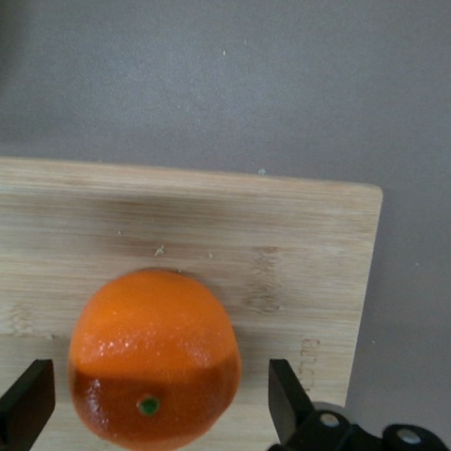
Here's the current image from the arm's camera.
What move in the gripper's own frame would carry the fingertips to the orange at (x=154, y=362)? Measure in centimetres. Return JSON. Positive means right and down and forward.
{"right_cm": -0.1, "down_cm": -1.6, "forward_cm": -2.8}

